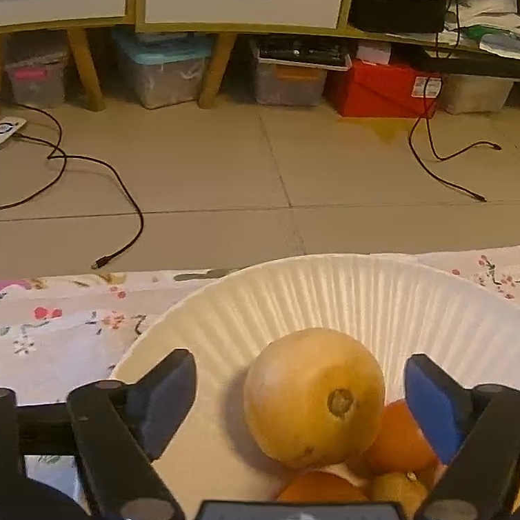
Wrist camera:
Query: What's the large yellow fruit located at (x=314, y=390)'s width? Say it as you would aloud.
Result: Forty-eight millimetres.
Query: Identify the one closer to the camera: the white plate located at (x=398, y=306) or the large yellow fruit located at (x=314, y=390).
Result: The large yellow fruit.
Query: How far is the white plate located at (x=398, y=306) to the large yellow fruit located at (x=314, y=390)? Say it as you would aloud.
Result: Seventy-five millimetres.
